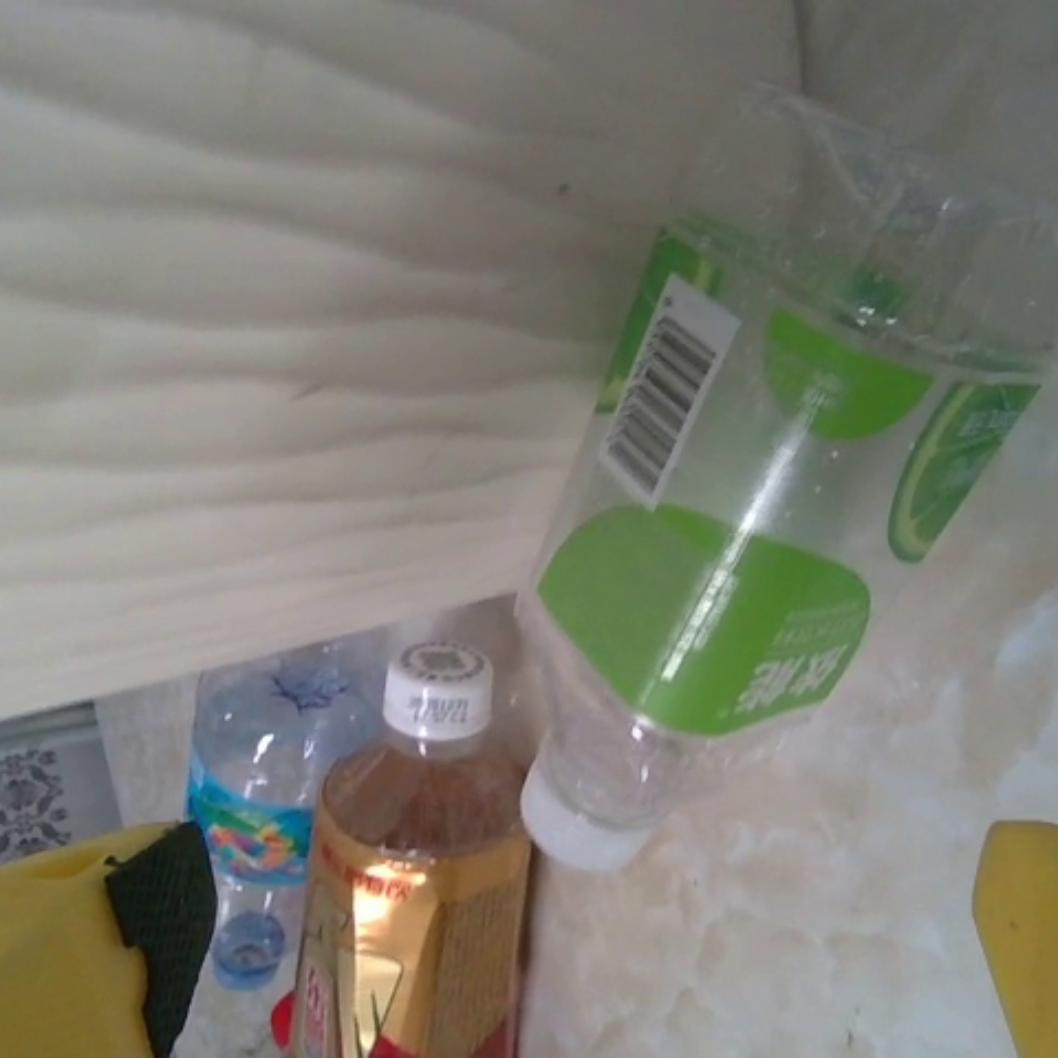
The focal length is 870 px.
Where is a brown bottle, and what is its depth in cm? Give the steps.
Location: (419, 865)
Edge pixels: (314, 845), (527, 862)
Span in the image = sqrt((527 - 314)^2 + (862 - 845)^2) = 214 px
Real span ≈ 6.1 cm
Depth = focal length * real span / span in the image = 870 * 6.1 / 214 = 24.8 cm
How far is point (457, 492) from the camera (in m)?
0.163
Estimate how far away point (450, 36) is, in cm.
11.5
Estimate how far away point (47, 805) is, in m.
0.821
